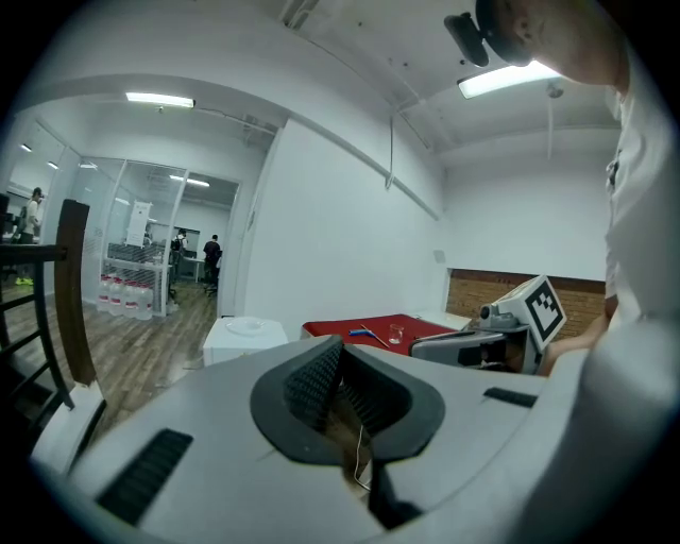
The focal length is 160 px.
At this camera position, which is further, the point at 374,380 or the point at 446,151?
the point at 446,151

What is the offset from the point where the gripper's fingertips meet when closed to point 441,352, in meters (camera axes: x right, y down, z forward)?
(0.096, 0.036, 0.028)

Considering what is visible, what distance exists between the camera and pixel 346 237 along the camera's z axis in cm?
122.1

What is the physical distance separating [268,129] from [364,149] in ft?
5.768

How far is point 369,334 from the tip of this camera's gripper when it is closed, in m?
0.981

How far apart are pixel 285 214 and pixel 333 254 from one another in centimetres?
43.3

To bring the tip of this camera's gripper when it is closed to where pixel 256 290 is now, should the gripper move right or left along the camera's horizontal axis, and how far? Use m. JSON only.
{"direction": "left", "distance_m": 0.497}

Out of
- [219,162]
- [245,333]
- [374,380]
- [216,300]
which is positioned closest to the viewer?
[374,380]

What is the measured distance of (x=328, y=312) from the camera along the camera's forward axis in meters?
1.165

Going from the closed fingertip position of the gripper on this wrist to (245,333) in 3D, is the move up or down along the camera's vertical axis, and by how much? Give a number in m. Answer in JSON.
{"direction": "down", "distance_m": 0.208}

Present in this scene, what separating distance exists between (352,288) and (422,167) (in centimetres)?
190.8

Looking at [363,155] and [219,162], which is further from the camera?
[219,162]

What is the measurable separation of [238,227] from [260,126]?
1632mm

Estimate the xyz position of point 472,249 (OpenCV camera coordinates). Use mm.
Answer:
(1853, -235, 1882)

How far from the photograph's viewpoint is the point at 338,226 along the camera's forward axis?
1.167 m

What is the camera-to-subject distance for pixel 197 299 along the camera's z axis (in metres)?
2.971

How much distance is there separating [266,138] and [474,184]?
11.946 feet

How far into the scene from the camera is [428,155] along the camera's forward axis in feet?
6.410

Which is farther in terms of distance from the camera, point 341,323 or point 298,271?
point 341,323

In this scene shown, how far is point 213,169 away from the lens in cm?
202.3

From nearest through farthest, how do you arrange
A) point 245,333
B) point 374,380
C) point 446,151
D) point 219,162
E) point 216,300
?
point 374,380
point 245,333
point 446,151
point 219,162
point 216,300

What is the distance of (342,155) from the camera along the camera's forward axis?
45.12 inches

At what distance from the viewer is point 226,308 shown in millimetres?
2315

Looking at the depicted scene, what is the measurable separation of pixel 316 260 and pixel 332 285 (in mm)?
223

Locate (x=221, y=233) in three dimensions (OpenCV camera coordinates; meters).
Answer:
(-3.980, -1.089, 4.573)

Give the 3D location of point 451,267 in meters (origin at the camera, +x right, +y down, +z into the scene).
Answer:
(1.640, 0.022, 2.111)

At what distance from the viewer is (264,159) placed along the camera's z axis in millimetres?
2505
